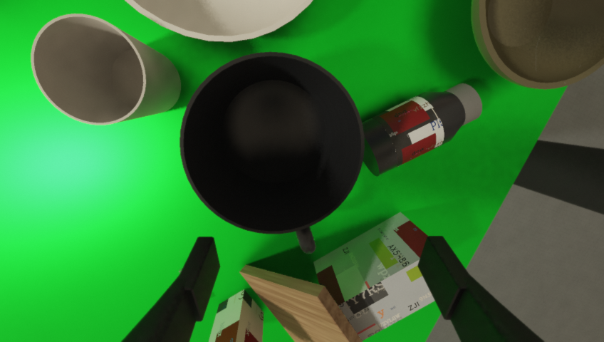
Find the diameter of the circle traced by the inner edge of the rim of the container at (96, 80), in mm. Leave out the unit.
50
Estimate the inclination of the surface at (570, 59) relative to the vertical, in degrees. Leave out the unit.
39
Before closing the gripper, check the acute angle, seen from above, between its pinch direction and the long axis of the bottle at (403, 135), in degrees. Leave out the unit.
26
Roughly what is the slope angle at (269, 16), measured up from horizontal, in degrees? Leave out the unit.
52
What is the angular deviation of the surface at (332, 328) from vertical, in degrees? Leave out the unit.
41
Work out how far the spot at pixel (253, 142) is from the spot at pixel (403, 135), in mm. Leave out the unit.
113
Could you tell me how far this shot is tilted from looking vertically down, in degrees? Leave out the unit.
16
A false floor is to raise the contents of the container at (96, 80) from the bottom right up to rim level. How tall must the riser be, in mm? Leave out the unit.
56
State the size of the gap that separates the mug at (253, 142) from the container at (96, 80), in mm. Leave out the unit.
27
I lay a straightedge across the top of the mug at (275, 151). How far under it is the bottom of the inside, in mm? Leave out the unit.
77
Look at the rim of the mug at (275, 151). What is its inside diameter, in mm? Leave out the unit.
90
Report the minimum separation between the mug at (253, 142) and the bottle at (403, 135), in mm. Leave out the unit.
15
